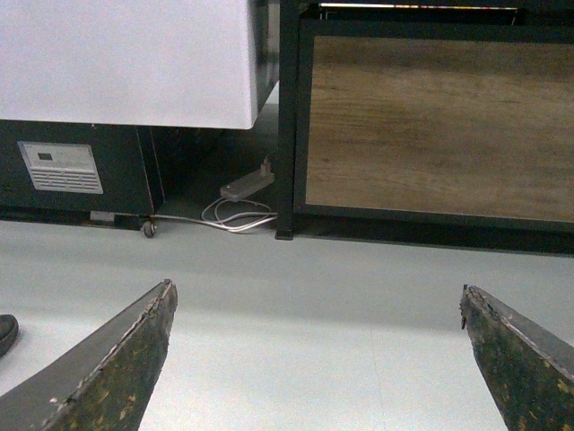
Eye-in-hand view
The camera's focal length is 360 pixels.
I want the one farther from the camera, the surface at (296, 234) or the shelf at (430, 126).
The surface at (296, 234).
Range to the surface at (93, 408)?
6.5 cm.
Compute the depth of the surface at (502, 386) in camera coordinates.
8.2 cm.
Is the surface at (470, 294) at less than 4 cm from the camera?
Nope.
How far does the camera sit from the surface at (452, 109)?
76.4 cm.
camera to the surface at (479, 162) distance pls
82.0 cm.
